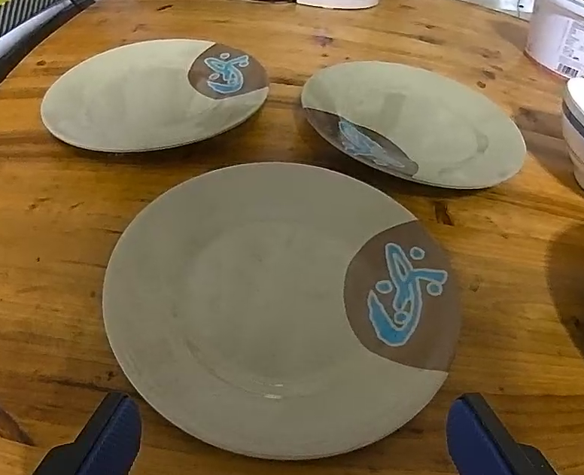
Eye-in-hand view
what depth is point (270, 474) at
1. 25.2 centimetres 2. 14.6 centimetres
2. 14.6 centimetres
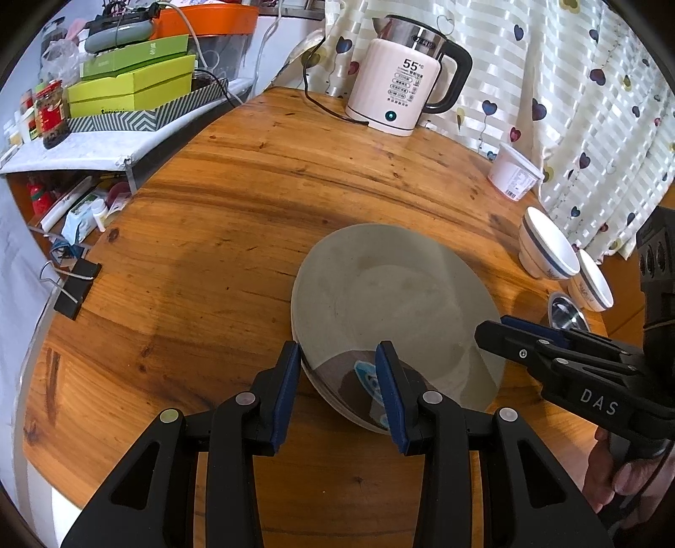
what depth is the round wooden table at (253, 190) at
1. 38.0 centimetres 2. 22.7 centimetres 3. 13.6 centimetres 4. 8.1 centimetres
2. 22.7 centimetres
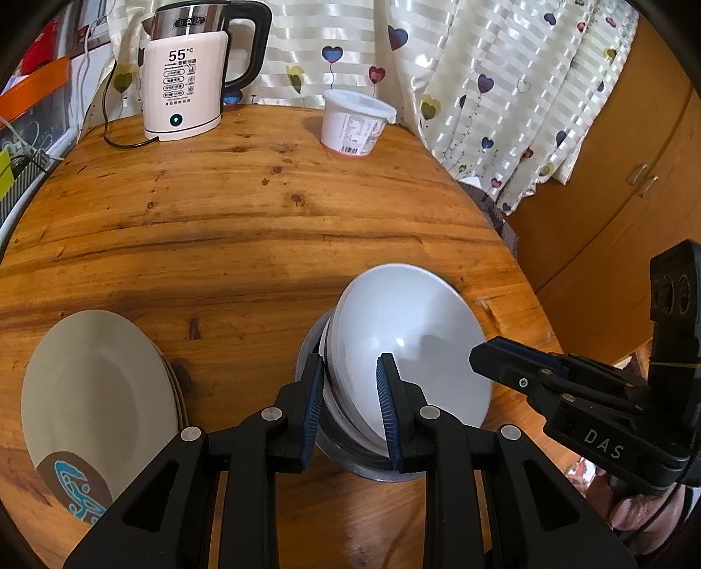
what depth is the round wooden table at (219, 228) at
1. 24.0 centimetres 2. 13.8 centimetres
1. 24.0 centimetres
